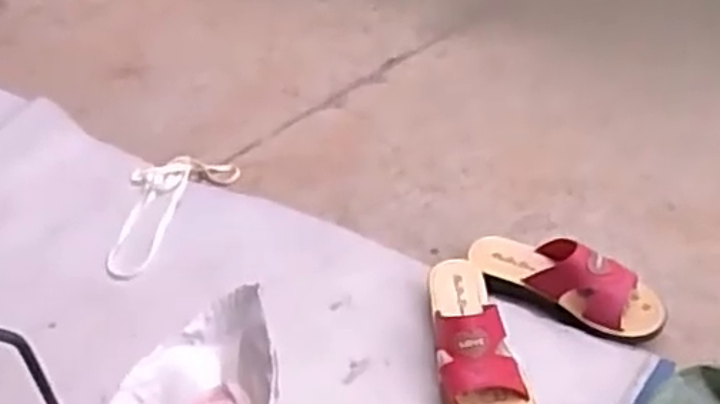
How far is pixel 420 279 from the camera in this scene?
1016mm

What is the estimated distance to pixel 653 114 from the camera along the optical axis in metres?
1.299

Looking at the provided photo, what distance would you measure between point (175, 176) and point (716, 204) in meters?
0.740

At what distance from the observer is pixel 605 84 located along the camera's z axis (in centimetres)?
137.5

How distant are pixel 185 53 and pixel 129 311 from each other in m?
0.594

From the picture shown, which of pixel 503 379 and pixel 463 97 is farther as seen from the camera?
pixel 463 97

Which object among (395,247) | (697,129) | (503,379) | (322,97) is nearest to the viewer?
(503,379)

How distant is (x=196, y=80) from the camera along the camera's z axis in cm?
143.2

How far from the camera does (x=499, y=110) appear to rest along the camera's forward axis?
1328 millimetres

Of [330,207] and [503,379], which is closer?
[503,379]

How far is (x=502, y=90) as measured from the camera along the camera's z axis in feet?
4.520

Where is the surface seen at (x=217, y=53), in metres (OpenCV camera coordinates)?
(-0.250, -0.261, 1.519)

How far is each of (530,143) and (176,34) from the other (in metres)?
0.698

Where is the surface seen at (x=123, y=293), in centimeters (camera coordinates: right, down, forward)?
(-29.8, 11.5, 109.3)

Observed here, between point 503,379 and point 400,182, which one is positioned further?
point 400,182

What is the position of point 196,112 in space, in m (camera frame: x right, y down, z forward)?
(-0.255, -0.141, 1.351)

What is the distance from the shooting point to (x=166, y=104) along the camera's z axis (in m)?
1.374

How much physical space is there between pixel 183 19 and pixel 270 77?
0.282 m

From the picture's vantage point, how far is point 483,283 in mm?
1015

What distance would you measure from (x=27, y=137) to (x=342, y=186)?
51.8 cm

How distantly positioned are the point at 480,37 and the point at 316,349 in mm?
729

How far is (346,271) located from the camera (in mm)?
1025

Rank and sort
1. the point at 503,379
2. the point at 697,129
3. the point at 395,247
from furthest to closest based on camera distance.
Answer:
the point at 697,129, the point at 395,247, the point at 503,379
